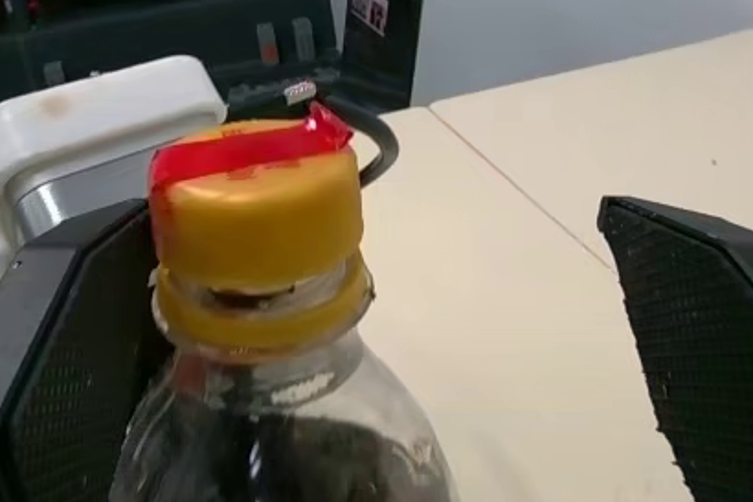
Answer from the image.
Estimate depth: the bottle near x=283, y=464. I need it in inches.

3.8 inches

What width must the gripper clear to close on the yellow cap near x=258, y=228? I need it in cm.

1.4 centimetres

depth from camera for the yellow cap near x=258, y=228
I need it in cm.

8.4 centimetres

